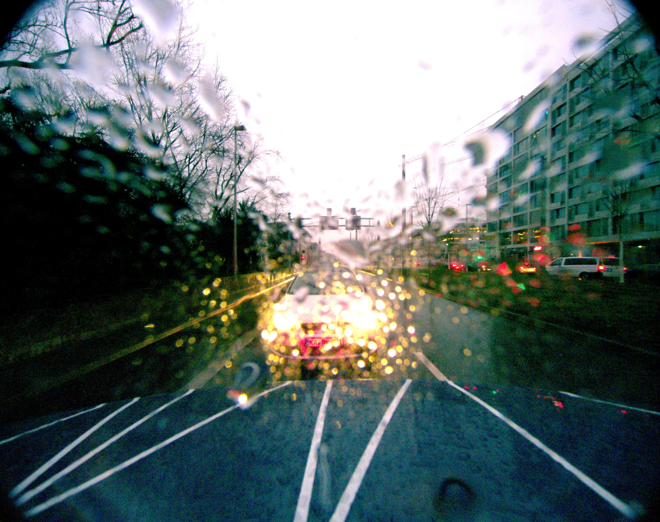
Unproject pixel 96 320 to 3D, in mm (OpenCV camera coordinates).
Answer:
(-4589, 1101, 4520)

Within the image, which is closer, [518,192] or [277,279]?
[277,279]

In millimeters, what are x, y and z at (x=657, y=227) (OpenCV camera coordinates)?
(37837, -4112, 26892)

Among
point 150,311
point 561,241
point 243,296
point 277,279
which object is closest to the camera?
point 150,311

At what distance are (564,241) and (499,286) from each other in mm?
38294

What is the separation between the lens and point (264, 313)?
25.2 feet

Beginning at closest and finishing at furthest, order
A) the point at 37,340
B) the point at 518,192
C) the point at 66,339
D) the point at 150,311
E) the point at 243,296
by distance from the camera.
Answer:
the point at 37,340
the point at 66,339
the point at 150,311
the point at 243,296
the point at 518,192

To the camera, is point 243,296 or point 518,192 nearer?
point 243,296

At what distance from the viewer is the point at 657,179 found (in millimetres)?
26830

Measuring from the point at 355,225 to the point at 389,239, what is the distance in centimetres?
567

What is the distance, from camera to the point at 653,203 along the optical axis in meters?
27.3

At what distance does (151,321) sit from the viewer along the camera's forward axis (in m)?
5.91

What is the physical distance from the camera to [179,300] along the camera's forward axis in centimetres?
698

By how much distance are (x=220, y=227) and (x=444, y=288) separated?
1803cm

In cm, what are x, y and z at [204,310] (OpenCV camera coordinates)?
(-428, 159, 784)

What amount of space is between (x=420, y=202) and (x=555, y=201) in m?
42.6

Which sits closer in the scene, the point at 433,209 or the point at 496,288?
the point at 496,288

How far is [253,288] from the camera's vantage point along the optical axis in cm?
1360

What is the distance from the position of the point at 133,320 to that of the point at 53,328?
1550 millimetres

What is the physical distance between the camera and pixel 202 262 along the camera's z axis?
14.7 meters

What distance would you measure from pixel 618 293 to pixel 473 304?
780cm

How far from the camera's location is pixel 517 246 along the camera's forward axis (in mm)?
49804

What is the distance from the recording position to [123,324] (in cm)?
511
